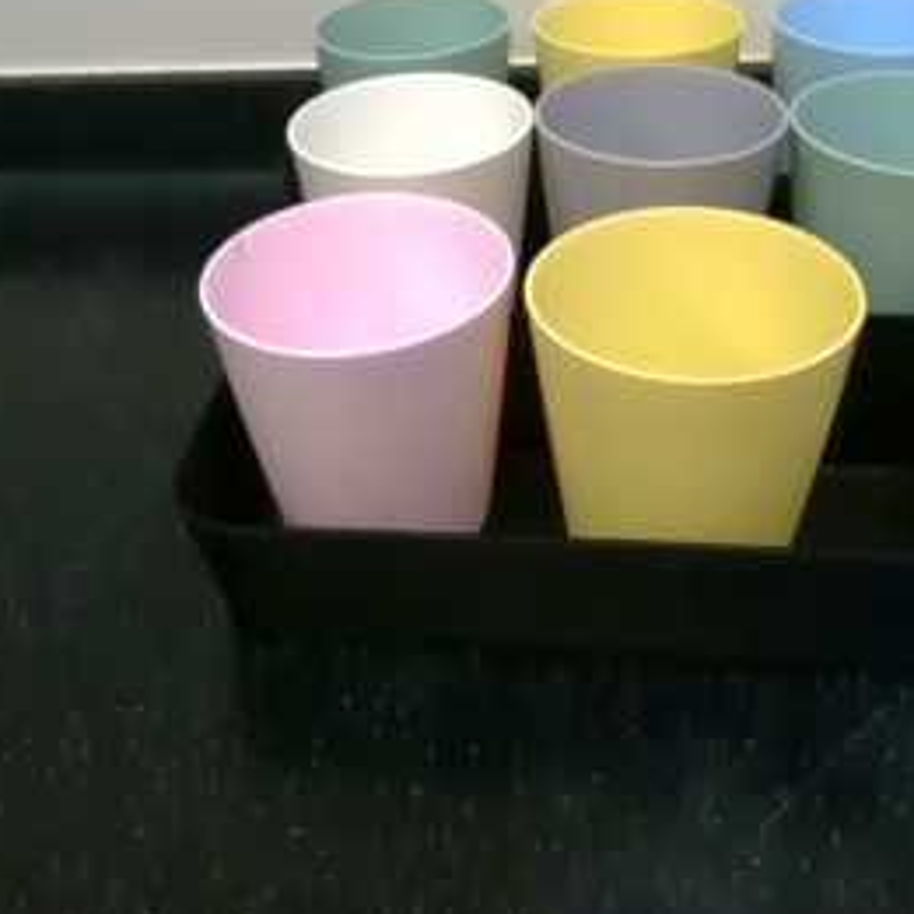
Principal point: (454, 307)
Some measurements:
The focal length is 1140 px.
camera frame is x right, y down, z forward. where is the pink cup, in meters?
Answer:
[-0.019, 0.011, 0.249]
